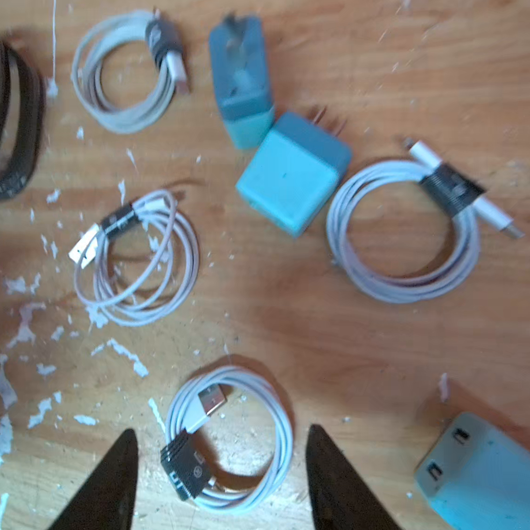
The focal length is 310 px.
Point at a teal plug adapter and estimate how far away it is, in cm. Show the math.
Position in the image: (295, 172)
Edge pixels: (264, 140), (334, 189)
Span in the image = √((334 − 264)² + (189 − 140)²) = 85 px
True span ≈ 4.2 cm
Depth = focal length × true span ÷ span in the image = 310 × 4.2 ÷ 85 = 15.3 cm
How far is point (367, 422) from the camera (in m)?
0.156
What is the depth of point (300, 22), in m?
0.190
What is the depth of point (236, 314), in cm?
17.8
